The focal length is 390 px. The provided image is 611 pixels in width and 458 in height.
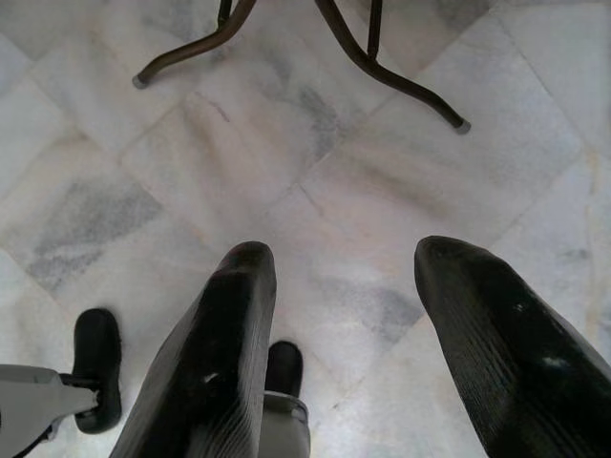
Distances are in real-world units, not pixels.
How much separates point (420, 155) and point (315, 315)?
346 mm

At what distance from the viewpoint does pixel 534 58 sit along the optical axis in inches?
29.44

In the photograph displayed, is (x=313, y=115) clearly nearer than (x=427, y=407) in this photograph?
No

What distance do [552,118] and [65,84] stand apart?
3.066 ft

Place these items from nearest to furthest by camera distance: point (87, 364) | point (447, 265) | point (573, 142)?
point (447, 265) → point (87, 364) → point (573, 142)

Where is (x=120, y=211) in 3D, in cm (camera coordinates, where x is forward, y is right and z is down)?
(69.3, -33.1, -2.5)

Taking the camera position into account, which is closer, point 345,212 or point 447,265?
point 447,265

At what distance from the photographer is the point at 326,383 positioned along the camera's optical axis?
63.5 cm

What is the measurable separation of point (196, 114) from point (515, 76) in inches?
24.21

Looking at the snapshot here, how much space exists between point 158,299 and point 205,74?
42.9cm

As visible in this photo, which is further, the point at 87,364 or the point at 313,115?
the point at 313,115

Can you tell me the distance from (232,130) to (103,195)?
0.262m

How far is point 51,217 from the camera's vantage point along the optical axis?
69.3 cm

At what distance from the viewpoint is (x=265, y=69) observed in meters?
0.743

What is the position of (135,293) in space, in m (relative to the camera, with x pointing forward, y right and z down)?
(0.664, -0.292, 0.117)

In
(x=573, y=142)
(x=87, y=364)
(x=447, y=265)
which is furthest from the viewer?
(x=573, y=142)

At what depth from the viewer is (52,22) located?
783 millimetres

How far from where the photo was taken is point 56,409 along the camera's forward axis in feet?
1.546

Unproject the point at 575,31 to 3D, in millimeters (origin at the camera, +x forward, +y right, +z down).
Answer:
(762, 536, -384)

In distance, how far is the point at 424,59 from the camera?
74.5cm

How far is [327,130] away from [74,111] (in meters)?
0.484

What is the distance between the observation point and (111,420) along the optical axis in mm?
590

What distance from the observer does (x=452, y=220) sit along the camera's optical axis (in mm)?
687
